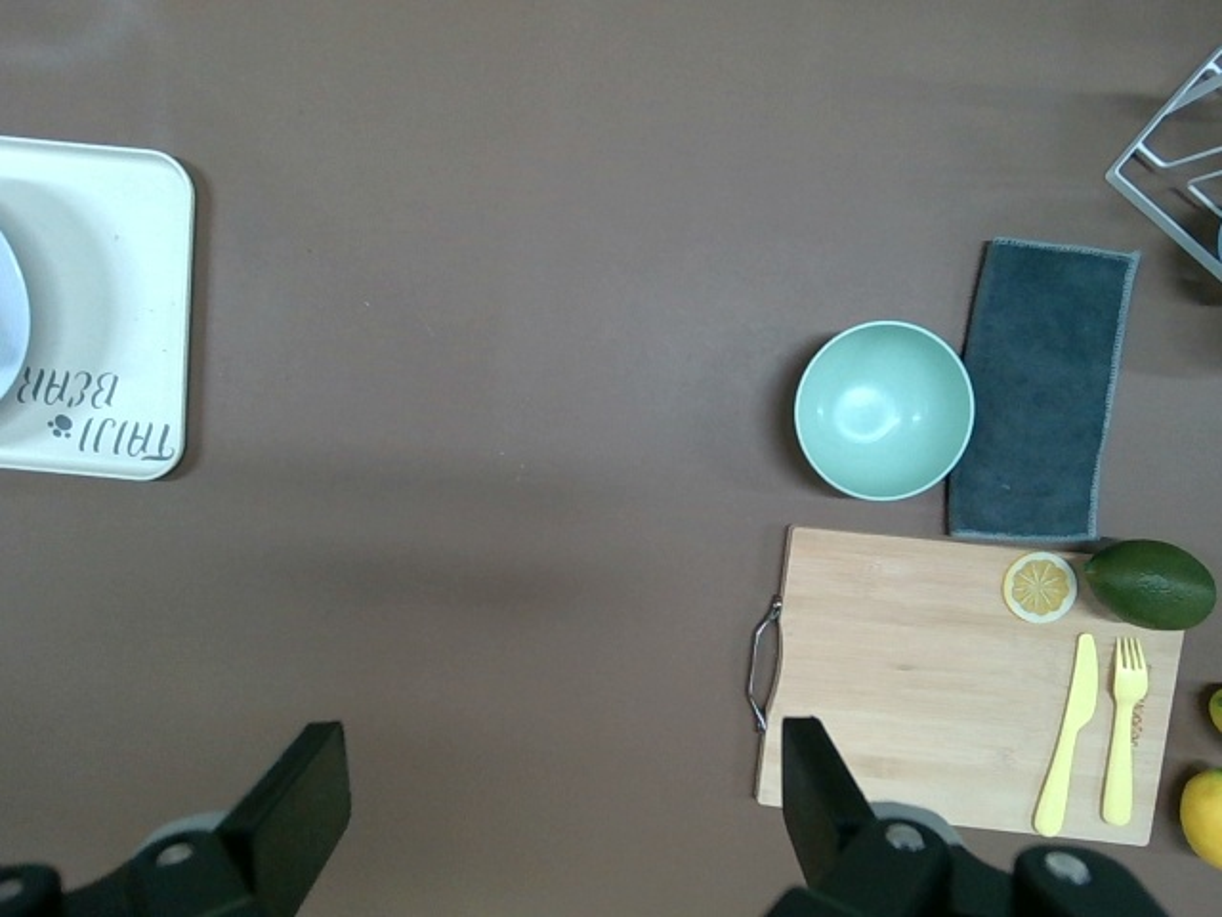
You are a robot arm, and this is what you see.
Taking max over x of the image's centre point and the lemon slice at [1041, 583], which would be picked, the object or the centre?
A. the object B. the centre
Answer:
A. the object
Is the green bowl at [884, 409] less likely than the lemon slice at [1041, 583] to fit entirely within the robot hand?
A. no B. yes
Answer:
B. yes
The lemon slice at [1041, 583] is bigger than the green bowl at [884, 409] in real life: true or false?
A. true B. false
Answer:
B. false
